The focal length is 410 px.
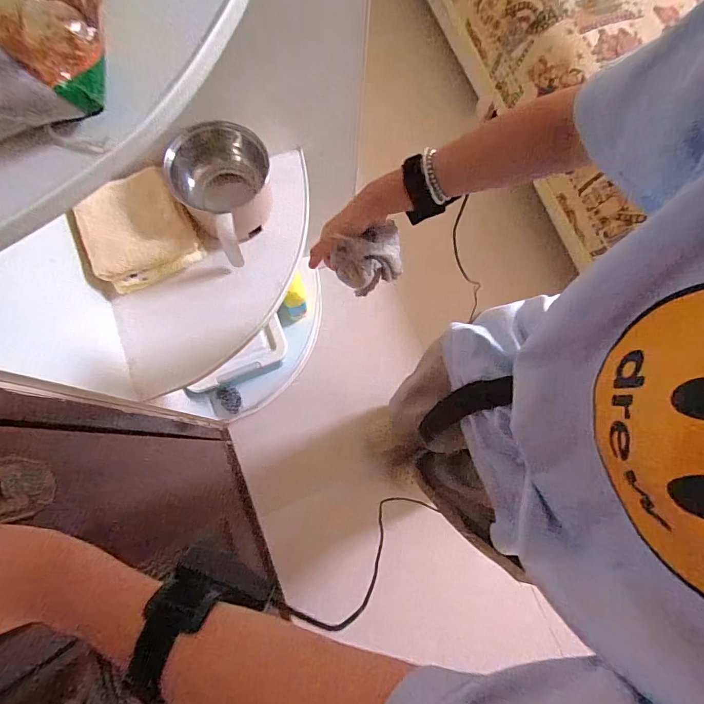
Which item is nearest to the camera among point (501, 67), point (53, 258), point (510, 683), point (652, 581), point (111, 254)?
point (510, 683)

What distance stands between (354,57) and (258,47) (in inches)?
10.26

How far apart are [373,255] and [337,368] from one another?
32.88 inches

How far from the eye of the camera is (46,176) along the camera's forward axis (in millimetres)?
285

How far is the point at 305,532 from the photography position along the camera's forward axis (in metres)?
1.25

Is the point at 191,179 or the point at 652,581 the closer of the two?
the point at 652,581

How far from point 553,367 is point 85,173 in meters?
0.38

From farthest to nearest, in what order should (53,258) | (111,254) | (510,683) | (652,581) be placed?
(111,254) > (53,258) > (652,581) > (510,683)

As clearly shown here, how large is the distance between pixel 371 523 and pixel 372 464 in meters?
0.18

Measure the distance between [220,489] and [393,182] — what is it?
101.4 centimetres

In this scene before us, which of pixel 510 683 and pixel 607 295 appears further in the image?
pixel 607 295

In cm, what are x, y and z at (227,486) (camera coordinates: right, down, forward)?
(-35.9, 38.9, 119.0)

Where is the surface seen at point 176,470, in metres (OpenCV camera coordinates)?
(-0.475, 0.320, 1.113)

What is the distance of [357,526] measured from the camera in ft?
4.26

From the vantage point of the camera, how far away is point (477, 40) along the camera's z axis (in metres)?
1.48

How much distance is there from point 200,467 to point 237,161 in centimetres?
81.2

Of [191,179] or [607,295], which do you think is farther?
[191,179]

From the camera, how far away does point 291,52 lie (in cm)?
106.5

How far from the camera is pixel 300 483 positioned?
1.31 metres

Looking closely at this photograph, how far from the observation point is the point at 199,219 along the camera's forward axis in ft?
2.53

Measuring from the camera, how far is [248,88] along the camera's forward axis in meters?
1.13

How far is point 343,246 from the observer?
0.50 meters

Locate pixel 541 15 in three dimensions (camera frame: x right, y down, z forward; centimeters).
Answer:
(54.6, -97.0, 118.7)
